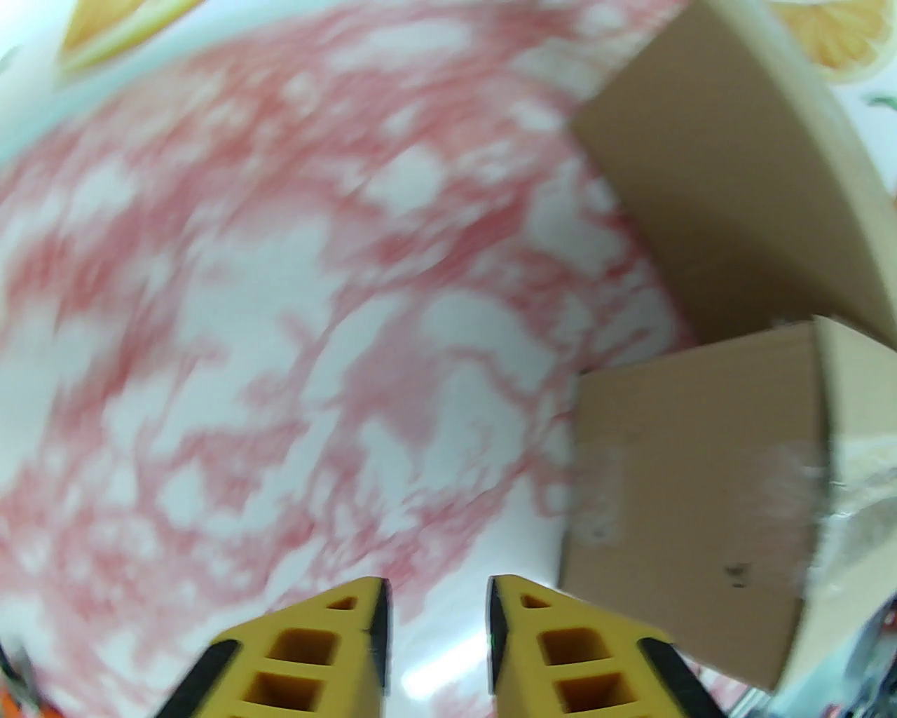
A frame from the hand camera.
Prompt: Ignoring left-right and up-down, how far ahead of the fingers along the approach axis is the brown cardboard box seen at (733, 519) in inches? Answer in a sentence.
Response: For the fingertips to be even with the brown cardboard box seen at (733, 519), the arm must advance 1.3 inches.

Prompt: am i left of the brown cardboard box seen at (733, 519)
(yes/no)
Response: Yes.

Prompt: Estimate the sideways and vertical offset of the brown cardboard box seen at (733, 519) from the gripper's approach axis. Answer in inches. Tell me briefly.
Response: Shift 4.5 inches right and 1.3 inches down.

